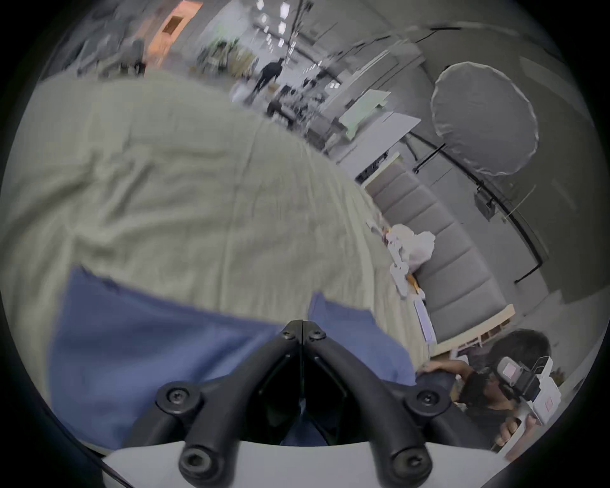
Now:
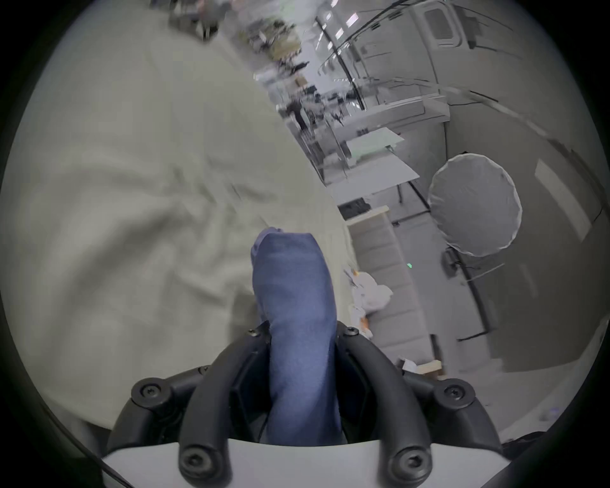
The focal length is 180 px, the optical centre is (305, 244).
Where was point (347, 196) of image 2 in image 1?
[359, 168]
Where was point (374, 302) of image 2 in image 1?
[419, 255]
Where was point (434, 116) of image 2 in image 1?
[409, 61]
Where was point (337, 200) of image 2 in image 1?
[352, 175]
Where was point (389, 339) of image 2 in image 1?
[451, 293]
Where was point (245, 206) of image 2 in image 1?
[179, 161]
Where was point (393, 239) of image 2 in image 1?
[416, 181]
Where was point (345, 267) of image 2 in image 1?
[373, 225]
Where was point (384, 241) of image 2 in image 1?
[408, 187]
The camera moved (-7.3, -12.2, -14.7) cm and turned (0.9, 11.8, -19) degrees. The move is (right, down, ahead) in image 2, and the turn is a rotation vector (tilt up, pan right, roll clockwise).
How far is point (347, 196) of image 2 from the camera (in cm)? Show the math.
Match in image 1: (359, 168)
Lens distortion: too large to triangulate
Depth ≈ 309.9 cm
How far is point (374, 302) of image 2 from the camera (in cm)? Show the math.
Match in image 1: (419, 255)
Lens distortion: too large to triangulate
Depth ≈ 89.3 cm
